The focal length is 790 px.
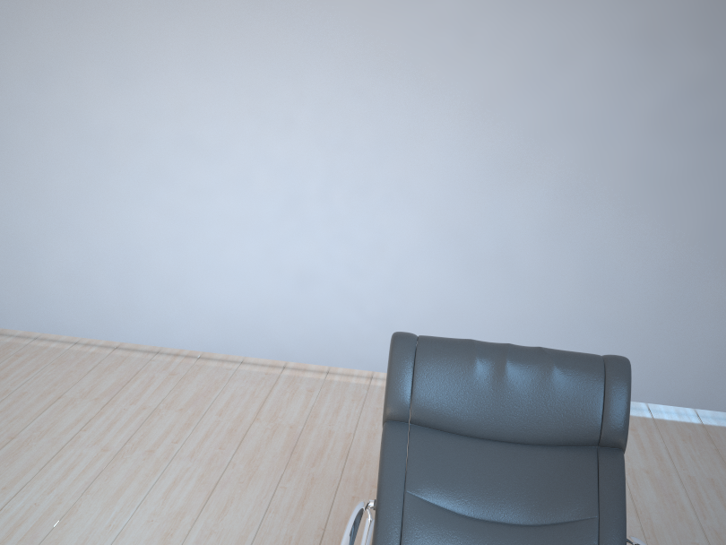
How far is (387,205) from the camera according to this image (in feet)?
13.5

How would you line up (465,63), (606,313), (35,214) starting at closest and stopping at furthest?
(465,63) < (606,313) < (35,214)

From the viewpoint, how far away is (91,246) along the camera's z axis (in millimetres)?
4430

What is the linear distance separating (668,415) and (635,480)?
2.55ft

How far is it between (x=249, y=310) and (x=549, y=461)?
242cm

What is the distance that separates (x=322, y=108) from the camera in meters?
4.03

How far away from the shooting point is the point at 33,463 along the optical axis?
11.1 feet

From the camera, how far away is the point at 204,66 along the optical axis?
13.3ft

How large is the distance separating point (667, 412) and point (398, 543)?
2607mm

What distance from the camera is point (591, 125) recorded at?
388 centimetres

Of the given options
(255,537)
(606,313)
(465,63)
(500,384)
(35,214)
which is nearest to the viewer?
(500,384)

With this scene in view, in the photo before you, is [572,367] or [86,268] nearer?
[572,367]

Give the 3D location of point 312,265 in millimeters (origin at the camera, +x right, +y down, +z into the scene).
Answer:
(-273, -36, 4280)

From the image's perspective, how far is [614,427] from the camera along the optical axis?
7.59ft

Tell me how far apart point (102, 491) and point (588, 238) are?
258 centimetres

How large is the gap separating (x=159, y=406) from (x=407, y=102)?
6.40 feet

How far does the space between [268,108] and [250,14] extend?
1.50 feet

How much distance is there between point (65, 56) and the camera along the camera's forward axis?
163 inches

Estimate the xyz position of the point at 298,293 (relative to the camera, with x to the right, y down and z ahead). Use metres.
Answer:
(-0.35, 0.12, 4.34)

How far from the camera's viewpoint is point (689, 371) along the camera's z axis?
4.16 metres

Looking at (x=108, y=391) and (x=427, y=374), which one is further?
(x=108, y=391)

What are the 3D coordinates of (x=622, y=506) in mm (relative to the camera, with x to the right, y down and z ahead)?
(716, 645, 2191)
